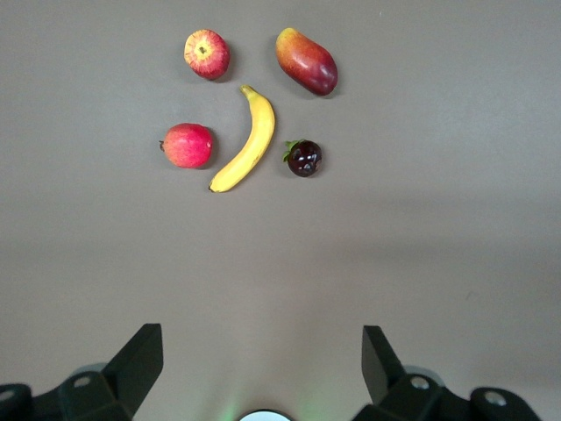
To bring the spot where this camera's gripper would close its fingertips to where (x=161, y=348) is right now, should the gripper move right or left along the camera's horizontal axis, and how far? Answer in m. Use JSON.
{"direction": "left", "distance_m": 0.045}

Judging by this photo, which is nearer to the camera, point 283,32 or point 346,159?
point 283,32

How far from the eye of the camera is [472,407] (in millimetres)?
96

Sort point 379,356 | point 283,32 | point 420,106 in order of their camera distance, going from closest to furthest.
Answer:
point 379,356 < point 283,32 < point 420,106

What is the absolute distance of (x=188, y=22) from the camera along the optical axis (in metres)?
0.573

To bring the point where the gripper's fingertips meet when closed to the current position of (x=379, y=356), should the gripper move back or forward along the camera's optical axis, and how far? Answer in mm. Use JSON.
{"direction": "back", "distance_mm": 42}

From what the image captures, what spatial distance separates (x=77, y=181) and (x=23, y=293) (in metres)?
0.264

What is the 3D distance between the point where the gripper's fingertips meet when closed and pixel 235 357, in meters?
0.576

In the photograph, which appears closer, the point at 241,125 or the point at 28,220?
the point at 241,125

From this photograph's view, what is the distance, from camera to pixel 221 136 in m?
0.606

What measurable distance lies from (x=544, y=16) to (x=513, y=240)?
0.374m

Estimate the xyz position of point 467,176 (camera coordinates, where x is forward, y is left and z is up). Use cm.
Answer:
(59.7, -32.6, 6.6)

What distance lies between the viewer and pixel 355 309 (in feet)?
2.147

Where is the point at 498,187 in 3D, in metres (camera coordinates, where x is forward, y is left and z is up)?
(0.597, -0.381, 0.048)

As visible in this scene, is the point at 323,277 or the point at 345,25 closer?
the point at 345,25

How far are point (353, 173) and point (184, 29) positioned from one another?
0.382 metres

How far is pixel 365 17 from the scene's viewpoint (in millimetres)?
558

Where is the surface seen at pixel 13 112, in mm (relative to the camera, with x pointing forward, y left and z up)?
(612, 490, 184)

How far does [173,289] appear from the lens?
66.4cm

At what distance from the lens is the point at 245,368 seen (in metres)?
0.690

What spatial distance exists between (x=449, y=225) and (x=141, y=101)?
597 millimetres

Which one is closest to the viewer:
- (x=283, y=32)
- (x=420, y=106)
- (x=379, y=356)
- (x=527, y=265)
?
(x=379, y=356)

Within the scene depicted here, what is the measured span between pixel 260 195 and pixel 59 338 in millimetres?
517

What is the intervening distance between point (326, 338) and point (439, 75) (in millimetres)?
521

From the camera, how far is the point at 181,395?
2.324ft

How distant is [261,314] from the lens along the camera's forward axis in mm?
666

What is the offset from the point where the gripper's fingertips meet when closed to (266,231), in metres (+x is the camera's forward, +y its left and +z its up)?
(0.469, 0.022, 0.031)
